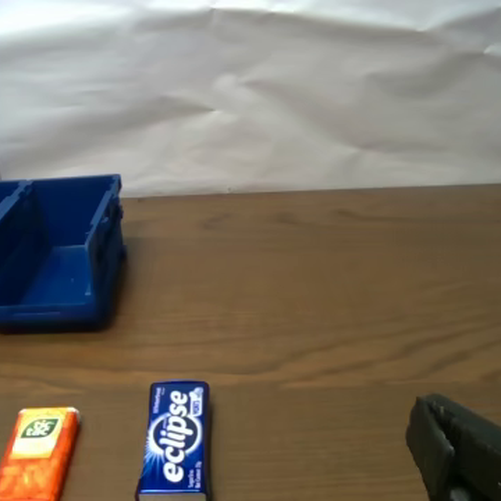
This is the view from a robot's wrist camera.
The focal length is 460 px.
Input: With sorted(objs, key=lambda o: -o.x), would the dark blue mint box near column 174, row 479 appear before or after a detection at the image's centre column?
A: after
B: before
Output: A
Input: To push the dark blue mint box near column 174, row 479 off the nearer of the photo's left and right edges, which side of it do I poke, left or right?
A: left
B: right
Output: B
